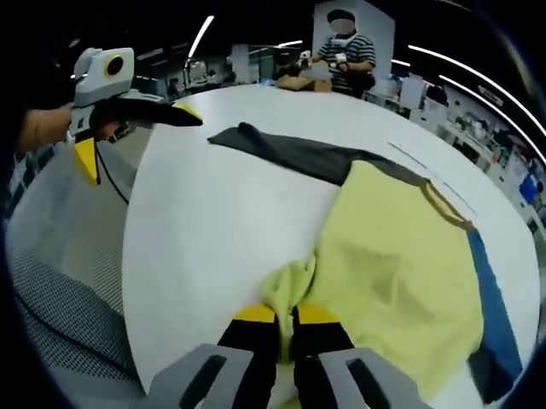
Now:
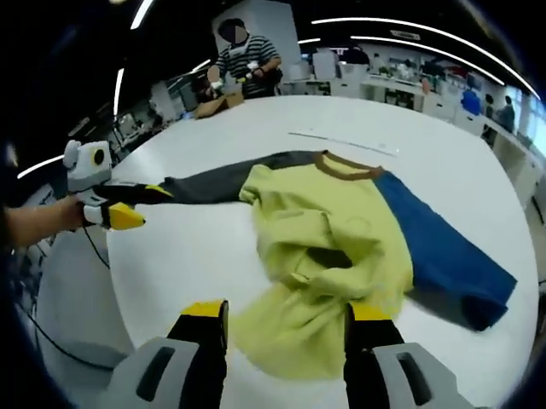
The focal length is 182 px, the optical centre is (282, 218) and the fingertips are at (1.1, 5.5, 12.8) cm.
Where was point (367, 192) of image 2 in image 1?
[460, 239]
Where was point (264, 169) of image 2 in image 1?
[371, 168]
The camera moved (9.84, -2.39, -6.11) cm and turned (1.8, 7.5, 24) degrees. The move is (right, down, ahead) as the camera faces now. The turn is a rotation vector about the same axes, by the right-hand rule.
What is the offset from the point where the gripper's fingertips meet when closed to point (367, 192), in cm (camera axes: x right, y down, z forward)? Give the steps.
Match in image 1: (460, 239)
Lens distortion: too large to triangulate
Estimated depth ≈ 25.3 cm
Right of the camera ≈ 13.0 cm
Down from the camera ≈ -4.0 cm
From the fingertips = (right, down, depth) - fingertips = (13.0, -4.0, 25.3) - (1.1, 5.5, 12.8) = (11.9, -9.5, 12.5) cm
If I closed now, would that point be between the fingertips? no
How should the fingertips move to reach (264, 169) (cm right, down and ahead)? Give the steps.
Match in image 1: (371, 168)
Lens distortion: too large to triangulate
Estimated depth ≈ 30.5 cm
Right of the camera ≈ -3.0 cm
Down from the camera ≈ -8.6 cm
From the fingertips = (right, down, depth) - fingertips = (-3.0, -8.6, 30.5) - (1.1, 5.5, 12.8) = (-4.1, -14.1, 17.7) cm
If I closed now, would that point be between the fingertips? no
